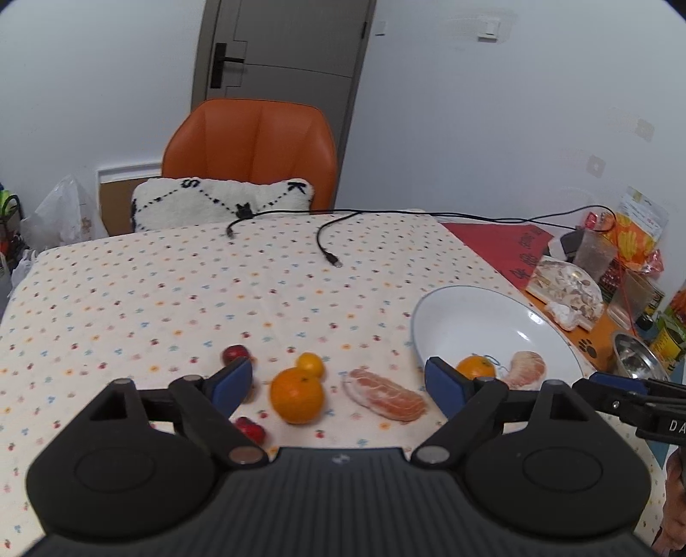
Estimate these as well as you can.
**From the camera's view, does the white plate near x=455, y=321 sit to the right or to the left of the small red fruit near x=248, y=424?**
right

**In the image, does the white pillow near x=163, y=202 appear up or down from the small orange citrus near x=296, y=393?**
up

**The small red fruit near x=248, y=424 won't move. To reach it, does the white pillow near x=163, y=202 go up or down in the image?**
down

**Which is it in the photo: is the white plate near x=455, y=321 to the left or to the right of the white pillow near x=163, y=202?**
right

**Measured from the camera's view, what's the offset of the white plate near x=455, y=321 from the small orange citrus near x=296, y=393 in left/right, up/down and forward/back?**
right: 6.3 inches / up: 1.4 inches / forward: 5.0 inches

